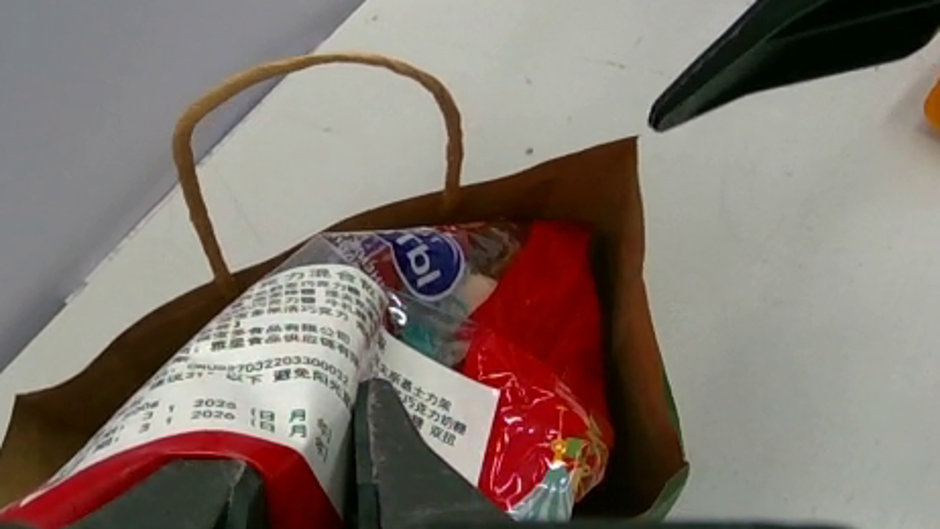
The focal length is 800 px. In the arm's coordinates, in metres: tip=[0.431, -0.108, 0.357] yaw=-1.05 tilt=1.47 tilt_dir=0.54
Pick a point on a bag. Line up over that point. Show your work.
Bag: at (584, 188)
Spot straight below the gripper: (326, 396)
Gap right in the picture ~ 0.066 m
Gap up in the picture ~ 0.101 m
Picture right, in the arm's axes = (cos(yaw), sin(yaw)) = (cos(-1.05), sin(-1.05)) = (0.498, -0.867)
Picture up, in the arm's axes = (-sin(yaw), cos(yaw)) = (0.867, 0.498)
Move = gap right * picture right + gap up * picture up = 0.066 * (0.498, -0.867) + 0.101 * (0.867, 0.498) = (0.120, -0.007) m
Target = tip + move = (0.431, -0.108) + (0.120, -0.007) = (0.551, -0.115) m
Distance to move = sqrt(0.120**2 + (-0.007)**2) = 0.120 m
Lined up before moving (within 0.02 m)? 0.120 >= 0.02, so no
